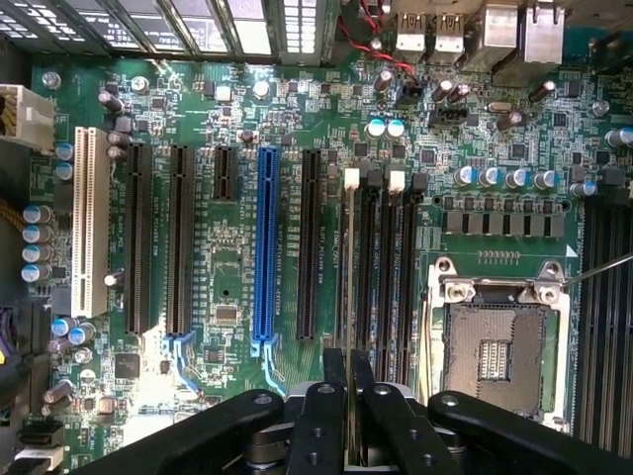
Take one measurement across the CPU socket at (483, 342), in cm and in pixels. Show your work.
Physical span ≈ 7.6 cm
Edges: (421, 340), (568, 346)
Span in pixels = √((568 − 421)² + (346 − 340)²) = 147 px
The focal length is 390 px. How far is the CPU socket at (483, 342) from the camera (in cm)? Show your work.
Distance = focal length × physical span / span in pixels = 390 × 7.6 / 147 = 20.2 cm
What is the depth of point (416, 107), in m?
0.19
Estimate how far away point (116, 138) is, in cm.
17.5
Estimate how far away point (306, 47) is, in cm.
17.0
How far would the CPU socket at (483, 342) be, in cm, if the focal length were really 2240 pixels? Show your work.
Distance = focal length × physical span / span in pixels = 2240 × 7.6 / 147 = 115.8 cm
